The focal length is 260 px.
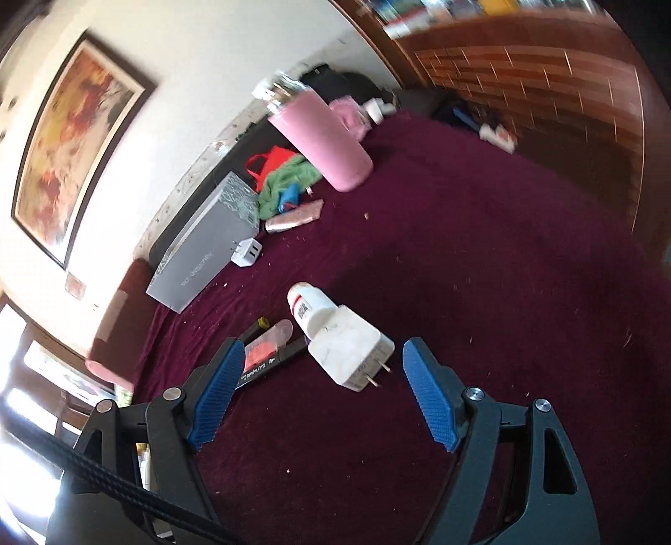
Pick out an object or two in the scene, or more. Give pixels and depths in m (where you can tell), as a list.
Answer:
- brick ledge [545, 75]
- white charger [350, 350]: 0.162 m
- white bottle [308, 306]: 0.198 m

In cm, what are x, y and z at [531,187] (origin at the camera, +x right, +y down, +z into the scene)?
(16.0, -6.7, 14.0)

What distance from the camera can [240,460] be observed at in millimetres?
187

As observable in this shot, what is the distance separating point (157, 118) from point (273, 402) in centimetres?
172.1

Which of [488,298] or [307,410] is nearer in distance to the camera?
[488,298]

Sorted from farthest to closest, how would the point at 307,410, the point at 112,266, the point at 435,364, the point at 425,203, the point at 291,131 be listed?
the point at 112,266 > the point at 291,131 > the point at 425,203 > the point at 307,410 > the point at 435,364

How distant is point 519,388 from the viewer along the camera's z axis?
97mm

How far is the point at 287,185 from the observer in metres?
0.435

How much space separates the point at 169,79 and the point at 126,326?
5.012 feet

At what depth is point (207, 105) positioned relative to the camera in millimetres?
1183

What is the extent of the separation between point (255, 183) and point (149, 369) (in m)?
1.055

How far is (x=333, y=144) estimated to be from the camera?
0.908 feet

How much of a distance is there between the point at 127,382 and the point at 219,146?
1.507m

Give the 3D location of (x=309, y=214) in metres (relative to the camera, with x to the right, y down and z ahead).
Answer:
(-0.018, -0.083, 0.347)

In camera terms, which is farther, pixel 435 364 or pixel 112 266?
pixel 112 266

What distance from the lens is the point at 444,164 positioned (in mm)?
221

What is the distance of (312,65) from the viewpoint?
3.765 feet

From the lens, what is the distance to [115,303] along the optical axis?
1250mm
